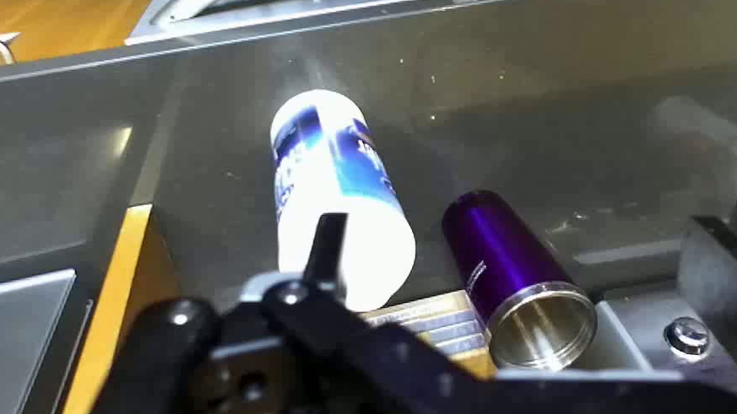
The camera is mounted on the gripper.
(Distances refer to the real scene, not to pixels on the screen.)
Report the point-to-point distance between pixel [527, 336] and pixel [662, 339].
My estimate is 0.174 metres.
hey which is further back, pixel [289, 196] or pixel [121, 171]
The more distant is pixel [121, 171].
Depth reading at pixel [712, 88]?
Roughly 0.547 metres.
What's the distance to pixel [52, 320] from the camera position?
It's 0.472 metres away.
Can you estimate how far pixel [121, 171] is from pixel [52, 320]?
I get 0.120 metres.
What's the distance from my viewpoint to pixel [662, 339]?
Looks like 0.562 metres.
